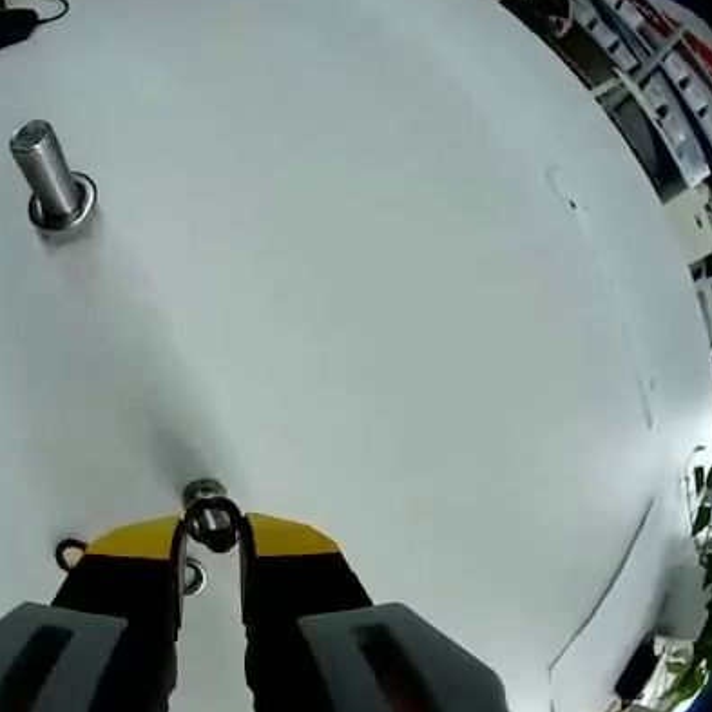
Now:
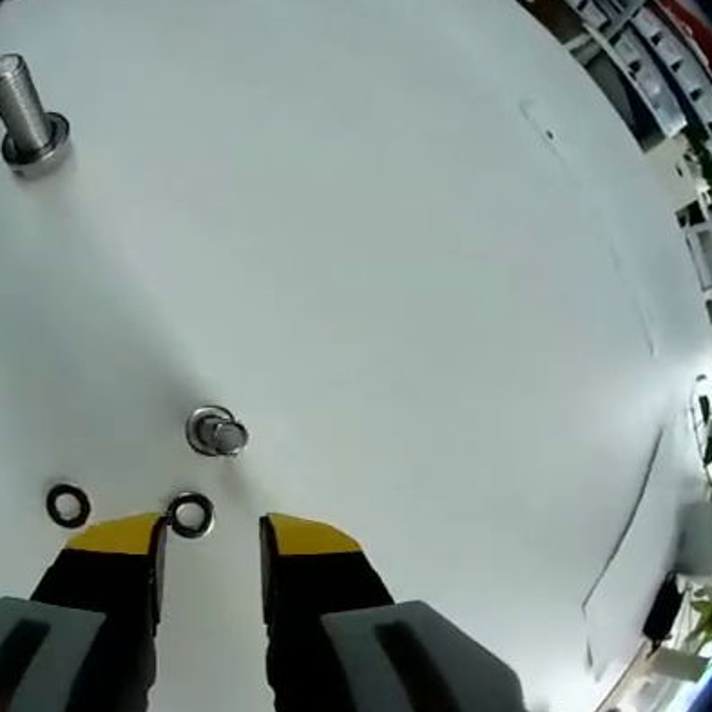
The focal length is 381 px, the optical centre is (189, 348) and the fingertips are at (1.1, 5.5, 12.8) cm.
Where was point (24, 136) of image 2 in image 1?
[52, 201]
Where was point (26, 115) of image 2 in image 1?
[54, 183]
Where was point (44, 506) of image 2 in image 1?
[51, 554]
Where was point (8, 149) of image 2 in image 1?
[34, 210]
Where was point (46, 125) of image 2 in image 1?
[74, 191]
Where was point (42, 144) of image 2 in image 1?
[70, 210]
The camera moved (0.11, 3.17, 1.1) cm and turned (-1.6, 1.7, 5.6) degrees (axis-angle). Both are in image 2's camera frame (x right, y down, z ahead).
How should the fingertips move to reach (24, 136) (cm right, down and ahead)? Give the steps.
Match in image 1: (52, 201)
Lens distortion: too large to triangulate
Depth: about 14.4 cm
Right of the camera: about -7.6 cm
Down from the camera: about -9.8 cm
Offset = (right, down, depth) - fingertips = (-7.6, -9.8, 14.4) - (1.1, 5.5, 12.8) = (-8.7, -15.3, 1.6) cm
Between the fingers? no
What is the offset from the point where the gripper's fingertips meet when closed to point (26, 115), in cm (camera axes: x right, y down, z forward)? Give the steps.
Match in image 1: (54, 183)
Lens distortion: too large to triangulate
Depth: about 13.3 cm
Right of the camera: about -7.2 cm
Down from the camera: about -10.3 cm
Offset = (right, down, depth) - fingertips = (-7.2, -10.3, 13.3) - (1.1, 5.5, 12.8) = (-8.3, -15.8, 0.5) cm
Between the fingers? no
